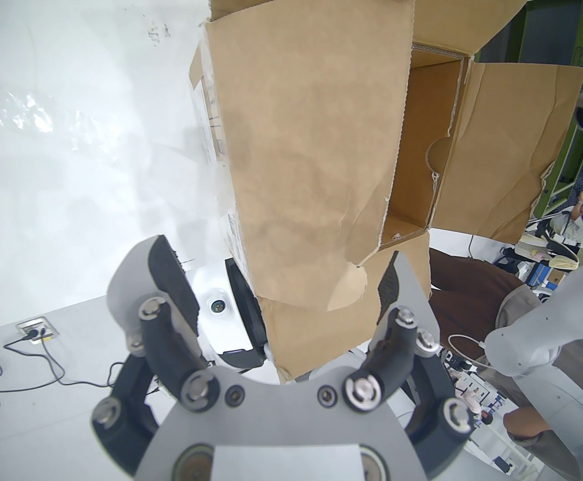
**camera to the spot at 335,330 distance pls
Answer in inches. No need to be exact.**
11 in

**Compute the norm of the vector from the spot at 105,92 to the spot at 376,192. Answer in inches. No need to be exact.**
12 in

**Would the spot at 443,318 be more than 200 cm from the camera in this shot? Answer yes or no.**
No

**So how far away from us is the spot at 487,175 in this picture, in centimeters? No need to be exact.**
27 cm

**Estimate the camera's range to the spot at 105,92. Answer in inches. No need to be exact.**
9 in

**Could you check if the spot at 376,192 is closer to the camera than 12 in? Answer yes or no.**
Yes

